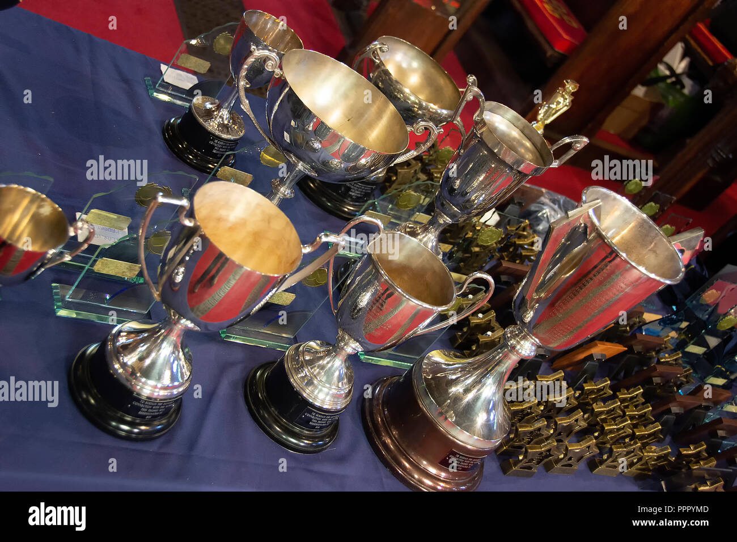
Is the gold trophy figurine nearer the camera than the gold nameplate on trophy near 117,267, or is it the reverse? gold nameplate on trophy
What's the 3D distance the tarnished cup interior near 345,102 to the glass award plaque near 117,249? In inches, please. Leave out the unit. 10.0
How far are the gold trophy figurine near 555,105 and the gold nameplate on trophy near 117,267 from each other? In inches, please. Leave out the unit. 22.5
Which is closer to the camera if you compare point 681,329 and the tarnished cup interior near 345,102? tarnished cup interior near 345,102
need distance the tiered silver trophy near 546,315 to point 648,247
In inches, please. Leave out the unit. 4.5
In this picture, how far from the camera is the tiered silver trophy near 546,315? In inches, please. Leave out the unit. 31.8
